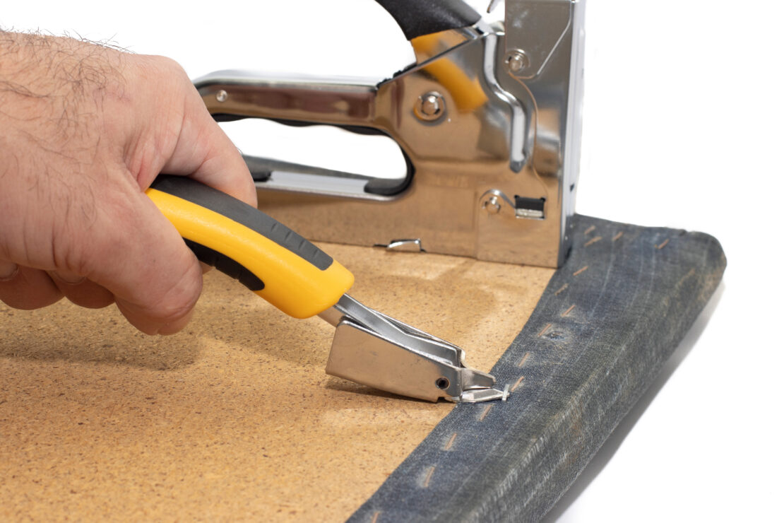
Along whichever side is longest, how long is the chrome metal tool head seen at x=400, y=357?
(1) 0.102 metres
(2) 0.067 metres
2
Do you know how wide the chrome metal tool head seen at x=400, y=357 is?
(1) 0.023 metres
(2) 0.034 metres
1
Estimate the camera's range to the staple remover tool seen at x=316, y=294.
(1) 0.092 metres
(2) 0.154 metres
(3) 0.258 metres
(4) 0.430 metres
4
